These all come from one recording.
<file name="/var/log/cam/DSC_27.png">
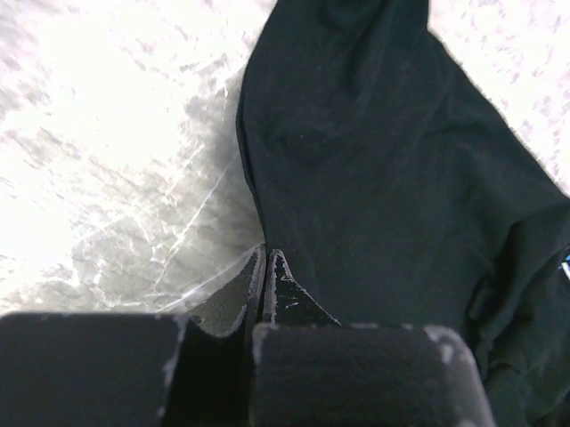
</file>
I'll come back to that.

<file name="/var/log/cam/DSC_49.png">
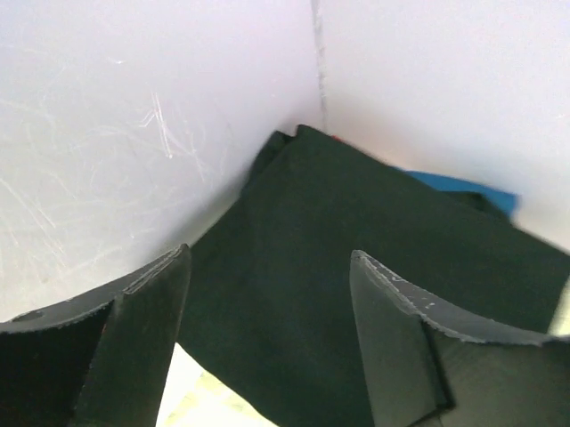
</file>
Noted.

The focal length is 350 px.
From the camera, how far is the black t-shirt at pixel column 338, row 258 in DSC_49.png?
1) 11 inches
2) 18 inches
1
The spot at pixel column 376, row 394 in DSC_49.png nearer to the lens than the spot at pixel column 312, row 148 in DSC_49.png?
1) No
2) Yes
2
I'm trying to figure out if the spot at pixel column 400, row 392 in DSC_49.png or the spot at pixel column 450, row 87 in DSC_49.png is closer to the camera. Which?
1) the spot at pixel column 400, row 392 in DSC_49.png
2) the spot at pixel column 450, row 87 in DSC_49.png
1
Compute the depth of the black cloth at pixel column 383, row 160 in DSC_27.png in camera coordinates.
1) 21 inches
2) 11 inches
2
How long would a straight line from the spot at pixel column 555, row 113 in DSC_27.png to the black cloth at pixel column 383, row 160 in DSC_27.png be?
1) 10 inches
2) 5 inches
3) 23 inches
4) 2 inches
1
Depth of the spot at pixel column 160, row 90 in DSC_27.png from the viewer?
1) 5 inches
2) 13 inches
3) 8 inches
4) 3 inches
3
